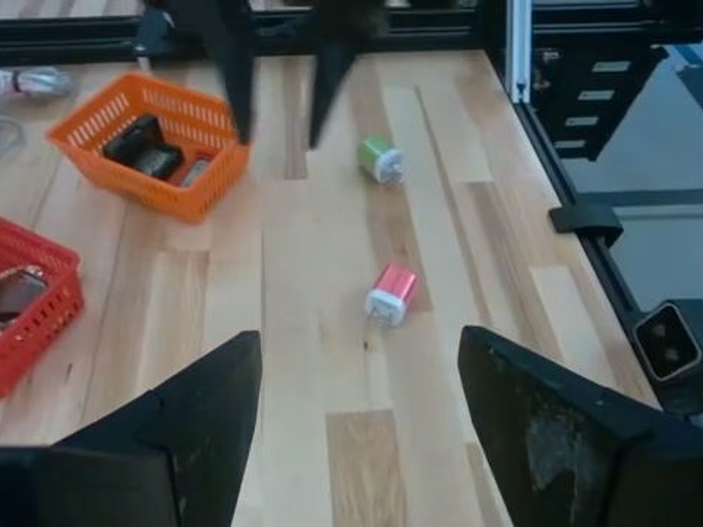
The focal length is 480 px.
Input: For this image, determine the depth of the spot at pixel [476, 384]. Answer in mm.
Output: 98 millimetres
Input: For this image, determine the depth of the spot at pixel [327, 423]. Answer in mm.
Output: 316 millimetres
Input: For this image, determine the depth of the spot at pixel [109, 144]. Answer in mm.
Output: 413 millimetres
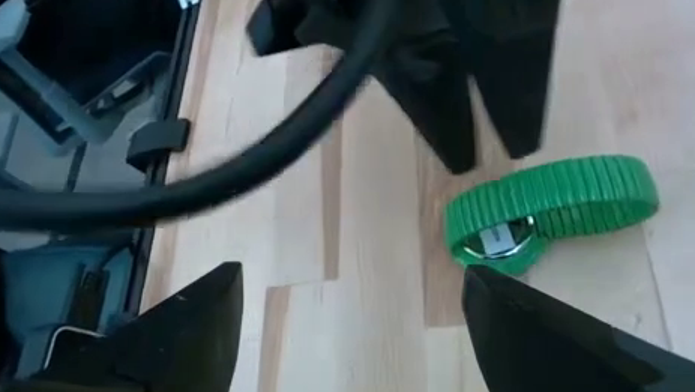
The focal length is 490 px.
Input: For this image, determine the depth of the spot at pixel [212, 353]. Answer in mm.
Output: 82 millimetres
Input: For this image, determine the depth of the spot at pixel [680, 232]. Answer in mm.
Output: 197 millimetres
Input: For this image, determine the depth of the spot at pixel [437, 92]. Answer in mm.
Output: 170 millimetres
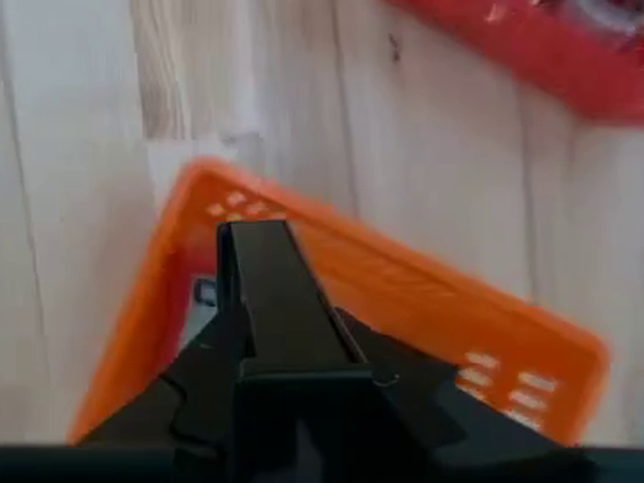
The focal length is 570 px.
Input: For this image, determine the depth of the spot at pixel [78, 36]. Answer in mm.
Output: 191 millimetres
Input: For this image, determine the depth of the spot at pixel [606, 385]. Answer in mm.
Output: 285 millimetres
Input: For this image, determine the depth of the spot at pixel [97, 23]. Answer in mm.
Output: 193 millimetres
